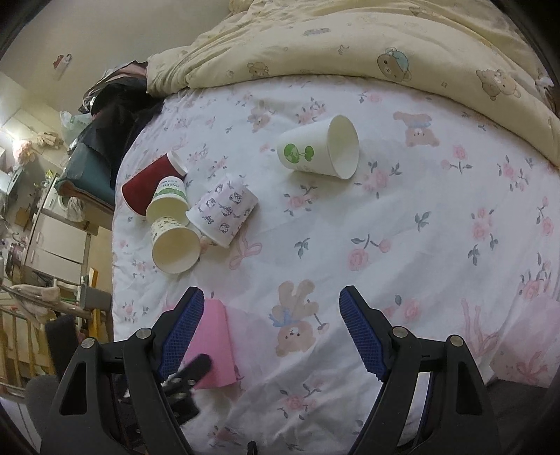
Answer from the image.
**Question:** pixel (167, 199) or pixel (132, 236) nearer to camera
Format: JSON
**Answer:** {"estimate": "pixel (167, 199)"}

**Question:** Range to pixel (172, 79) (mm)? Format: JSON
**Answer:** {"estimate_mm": 623}

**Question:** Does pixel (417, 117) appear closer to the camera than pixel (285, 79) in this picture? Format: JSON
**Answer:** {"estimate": true}

